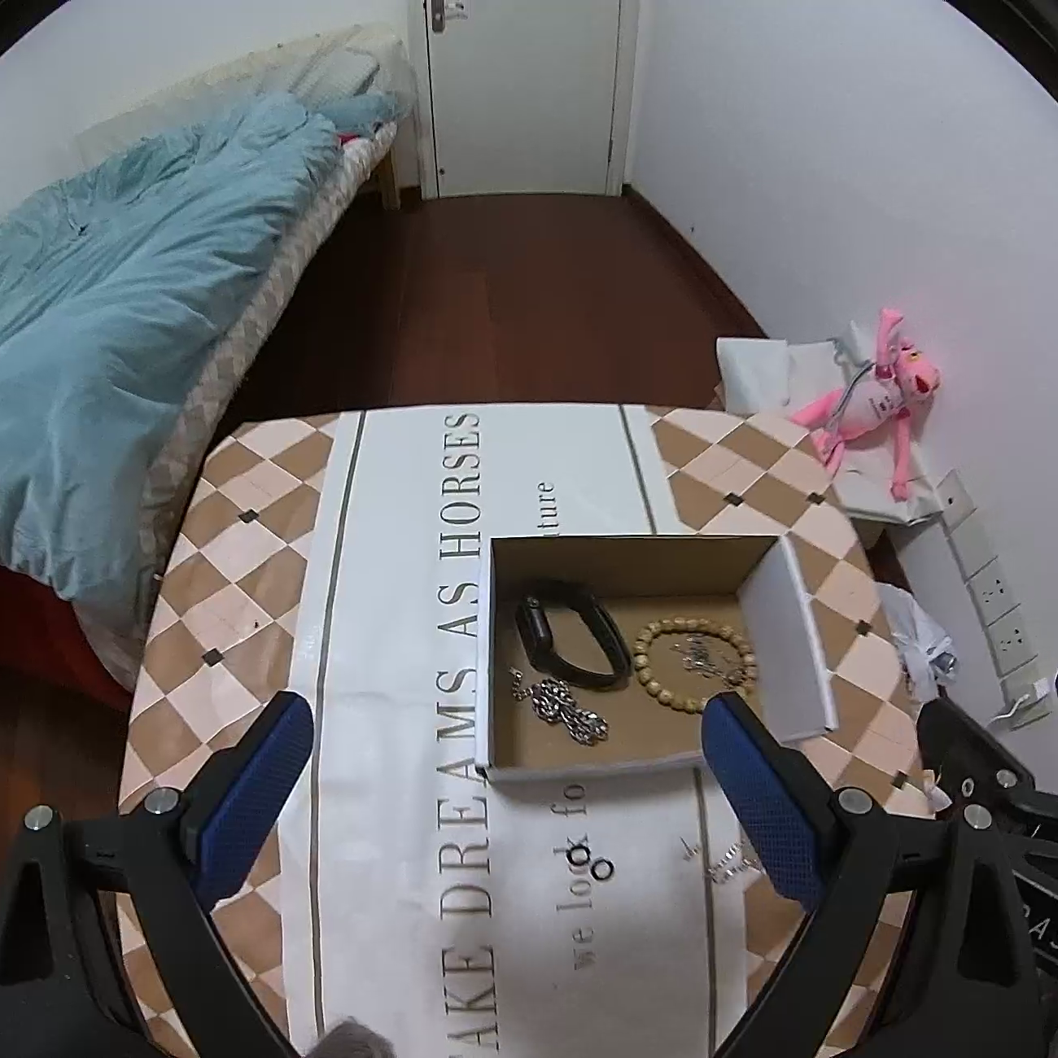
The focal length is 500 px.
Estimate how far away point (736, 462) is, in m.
0.39
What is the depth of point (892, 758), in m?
0.25
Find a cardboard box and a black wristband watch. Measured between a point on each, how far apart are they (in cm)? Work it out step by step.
Cardboard box: pixel (746, 582), depth ≈ 30.2 cm
Black wristband watch: pixel (534, 626), depth ≈ 27.8 cm
Offset in the image plane ≈ 14.5 cm
Depth offset = 30.2 − 27.8 = 2.4 cm
Total distance = √(offset in the image plane² + depth offset²) = √(14.5² + 2.4²) = 14.7 cm
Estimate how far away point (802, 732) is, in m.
0.23
